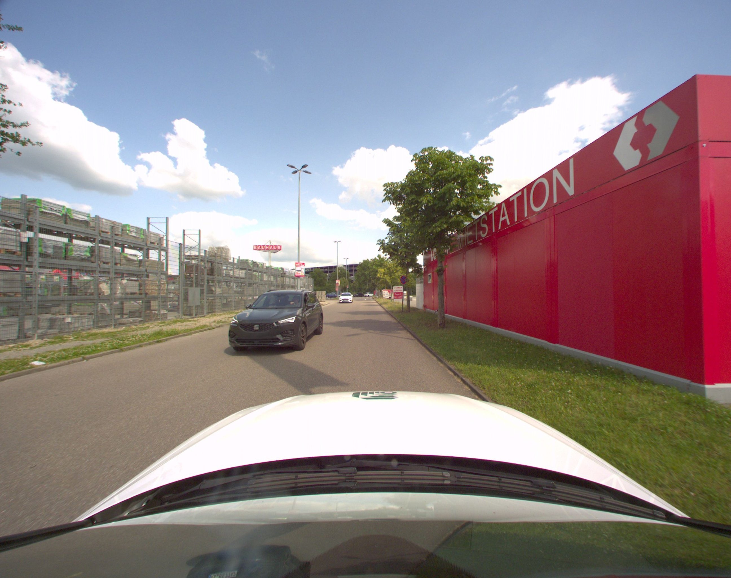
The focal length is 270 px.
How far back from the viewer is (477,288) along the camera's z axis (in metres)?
9.18

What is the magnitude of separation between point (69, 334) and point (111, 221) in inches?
192

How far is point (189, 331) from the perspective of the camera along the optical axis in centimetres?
1101

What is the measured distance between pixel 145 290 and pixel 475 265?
599 inches

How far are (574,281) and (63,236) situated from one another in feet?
55.1

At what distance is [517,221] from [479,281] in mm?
2712

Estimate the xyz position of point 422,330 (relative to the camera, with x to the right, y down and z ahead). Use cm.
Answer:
(181, 148, 947)

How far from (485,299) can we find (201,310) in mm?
17344

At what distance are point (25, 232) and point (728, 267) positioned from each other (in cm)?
1604

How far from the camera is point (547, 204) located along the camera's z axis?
557 centimetres

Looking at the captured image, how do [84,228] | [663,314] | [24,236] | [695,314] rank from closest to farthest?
[695,314], [663,314], [24,236], [84,228]

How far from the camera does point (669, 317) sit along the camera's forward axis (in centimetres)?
336

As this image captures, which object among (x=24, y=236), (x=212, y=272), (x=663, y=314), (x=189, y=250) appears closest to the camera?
(x=663, y=314)

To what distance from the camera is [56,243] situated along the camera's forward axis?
9.11m

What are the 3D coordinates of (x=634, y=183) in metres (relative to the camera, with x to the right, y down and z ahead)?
(3.67, -1.42, 3.81)

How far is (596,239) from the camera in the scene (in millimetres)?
4416

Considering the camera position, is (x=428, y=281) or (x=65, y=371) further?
(x=428, y=281)

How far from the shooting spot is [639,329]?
3.74 meters

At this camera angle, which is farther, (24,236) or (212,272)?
(212,272)

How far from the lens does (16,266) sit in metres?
9.25

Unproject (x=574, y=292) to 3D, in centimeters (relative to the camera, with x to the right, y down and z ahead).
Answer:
(364, 9, 487)

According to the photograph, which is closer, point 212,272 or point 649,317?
point 649,317

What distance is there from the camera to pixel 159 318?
44.1 feet
